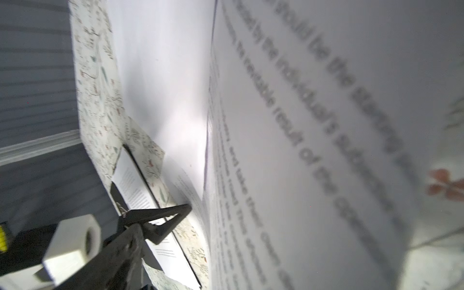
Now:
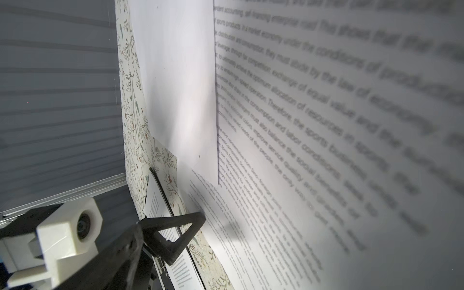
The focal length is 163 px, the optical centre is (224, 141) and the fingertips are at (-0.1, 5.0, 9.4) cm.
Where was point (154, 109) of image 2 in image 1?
[134, 94]
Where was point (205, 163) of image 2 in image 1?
[196, 172]
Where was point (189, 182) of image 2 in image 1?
[177, 177]
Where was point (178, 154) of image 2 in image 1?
[168, 151]
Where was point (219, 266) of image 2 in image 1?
[201, 241]
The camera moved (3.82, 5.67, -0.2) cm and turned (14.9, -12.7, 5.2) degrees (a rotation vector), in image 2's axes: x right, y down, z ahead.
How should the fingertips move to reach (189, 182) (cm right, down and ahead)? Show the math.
Same point in image 1: (177, 177)
Lens distortion: small
Corrected for the turn = (177, 177) rotated by (-14.9, 12.7, -5.2) degrees = (217, 226)
Shift in y = 226 - 182 = 44 px
Pixels from centre = 226 - 141 = 85 px
Depth = (focal length * move down - pixels from centre * move ahead) / shift = (163 * 5.67 - 85 * (-0.2)) / 44 = (924.21 - (-17)) / 44 = 941.21 / 44 = 21.4 cm
Right of the camera: about -4.5 cm
Down from the camera: about 5.1 cm
From the fingertips = (right, down, depth) - fingertips = (-4.5, 5.1, 21.4) - (-0.1, 5.0, 9.4) = (-4.4, 0.1, 12.0) cm
Would the fingertips close on that exact spot? no
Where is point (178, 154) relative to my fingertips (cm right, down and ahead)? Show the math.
Same point in image 1: (168, 151)
Lens distortion: small
Corrected for the turn = (168, 151) rotated by (-14.9, 12.7, -5.2) degrees = (207, 197)
Shift in y = 197 - 154 = 43 px
Pixels from centre = 197 - 141 = 56 px
Depth = (focal length * move down - pixels from centre * move ahead) / shift = (163 * 5.67 - 56 * (-0.2)) / 43 = (924.21 - (-11.2)) / 43 = 935.41 / 43 = 21.8 cm
Right of the camera: about -6.0 cm
Down from the camera: about 1.6 cm
From the fingertips = (right, down, depth) - fingertips = (-6.0, 1.6, 21.8) - (-0.1, 5.0, 9.4) = (-5.9, -3.4, 12.4) cm
Would the fingertips close on that exact spot? no
